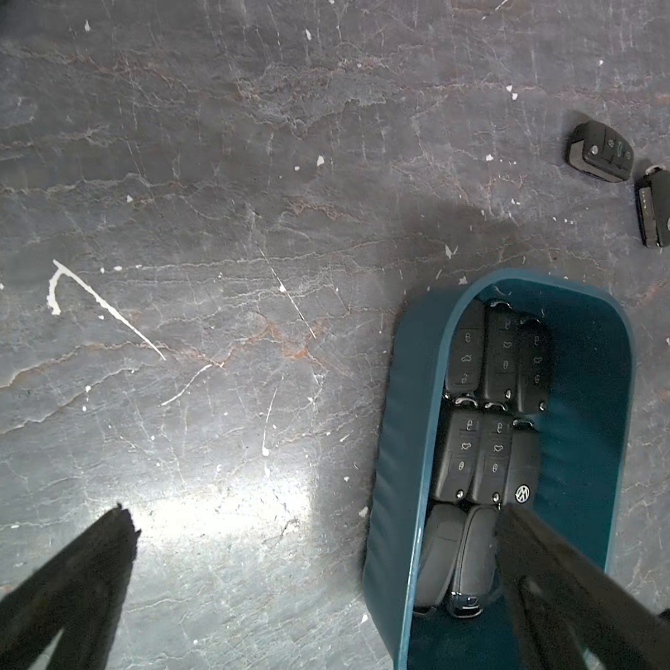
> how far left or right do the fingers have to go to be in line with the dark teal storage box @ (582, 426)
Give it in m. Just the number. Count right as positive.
0.196
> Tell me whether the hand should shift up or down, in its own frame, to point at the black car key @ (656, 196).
up
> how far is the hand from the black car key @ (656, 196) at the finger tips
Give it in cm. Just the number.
41.6
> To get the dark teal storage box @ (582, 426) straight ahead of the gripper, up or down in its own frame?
down
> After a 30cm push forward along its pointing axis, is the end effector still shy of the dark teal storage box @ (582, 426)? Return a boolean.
false
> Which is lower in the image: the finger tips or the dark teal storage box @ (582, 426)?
the finger tips
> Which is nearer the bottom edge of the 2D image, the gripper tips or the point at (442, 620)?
the point at (442, 620)
